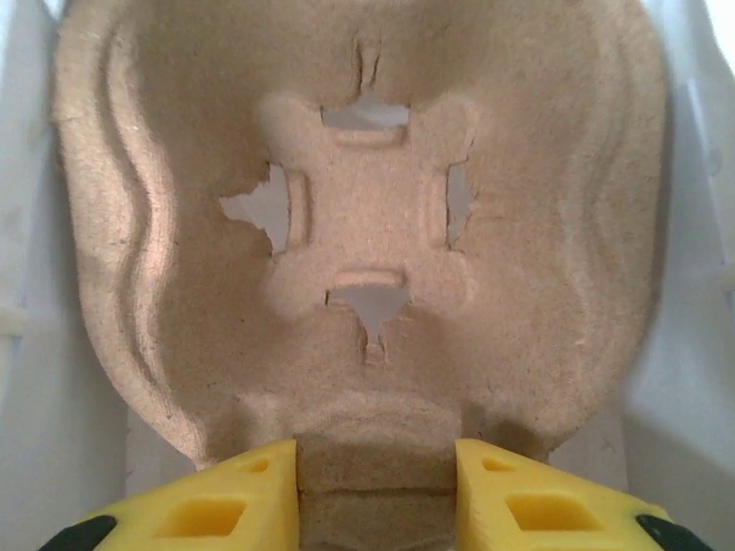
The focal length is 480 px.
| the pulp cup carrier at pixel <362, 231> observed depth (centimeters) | 11.3 |
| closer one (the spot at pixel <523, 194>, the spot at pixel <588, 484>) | spot at pixel <588, 484> |
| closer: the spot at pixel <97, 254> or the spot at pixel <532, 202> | spot at pixel <97, 254> |
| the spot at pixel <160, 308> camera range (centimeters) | 8.4 |
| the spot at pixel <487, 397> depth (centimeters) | 9.6 |
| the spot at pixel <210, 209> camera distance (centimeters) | 9.7 |
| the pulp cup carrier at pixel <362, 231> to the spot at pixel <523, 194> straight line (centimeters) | 3.7 |
